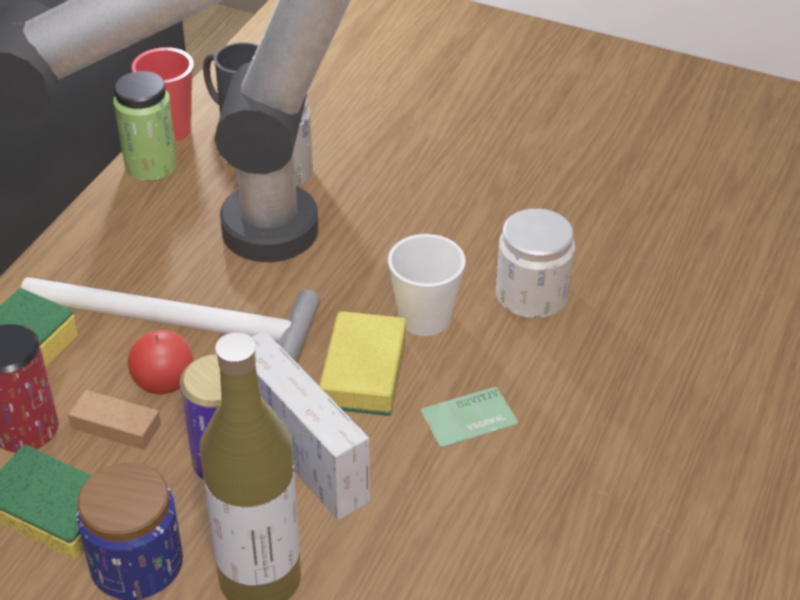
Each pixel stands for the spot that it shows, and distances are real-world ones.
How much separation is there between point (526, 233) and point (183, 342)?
0.377 metres

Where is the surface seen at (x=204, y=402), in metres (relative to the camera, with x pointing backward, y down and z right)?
(-1.279, 0.094, -0.178)

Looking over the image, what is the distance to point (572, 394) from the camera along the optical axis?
57.16 inches

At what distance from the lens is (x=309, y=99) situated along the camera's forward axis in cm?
182.2

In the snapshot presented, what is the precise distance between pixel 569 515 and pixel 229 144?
0.527 metres

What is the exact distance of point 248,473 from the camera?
112.9 centimetres

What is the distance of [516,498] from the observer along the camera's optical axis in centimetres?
135.4

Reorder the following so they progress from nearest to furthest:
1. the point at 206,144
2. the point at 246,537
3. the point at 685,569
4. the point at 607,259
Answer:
the point at 246,537
the point at 685,569
the point at 607,259
the point at 206,144

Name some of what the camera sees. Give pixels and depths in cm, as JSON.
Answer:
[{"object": "box", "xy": [315, 431], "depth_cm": 128.8}]

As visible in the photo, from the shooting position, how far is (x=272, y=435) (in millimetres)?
1132

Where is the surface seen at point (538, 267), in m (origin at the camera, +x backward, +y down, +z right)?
(-1.476, -0.034, 0.146)

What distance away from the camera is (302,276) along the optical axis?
5.179 ft

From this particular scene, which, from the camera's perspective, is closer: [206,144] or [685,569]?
[685,569]

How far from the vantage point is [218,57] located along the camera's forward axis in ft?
5.578

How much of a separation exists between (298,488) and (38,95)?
1.540 ft

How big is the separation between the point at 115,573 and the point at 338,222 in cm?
55.9

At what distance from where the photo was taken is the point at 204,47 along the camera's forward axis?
3.058m

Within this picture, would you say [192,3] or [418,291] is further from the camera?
[418,291]
